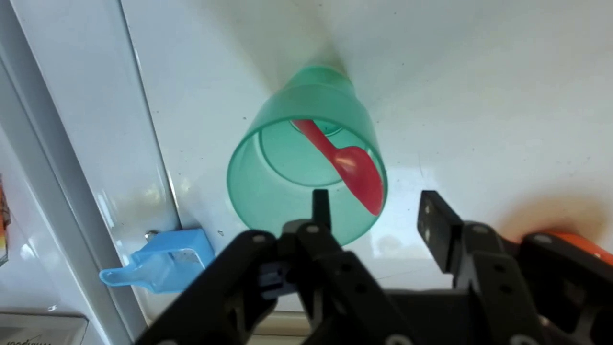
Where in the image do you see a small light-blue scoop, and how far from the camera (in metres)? (177,263), 0.428m
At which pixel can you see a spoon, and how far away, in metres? (356,175), 0.196m
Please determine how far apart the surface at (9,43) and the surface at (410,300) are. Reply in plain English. ~0.440m
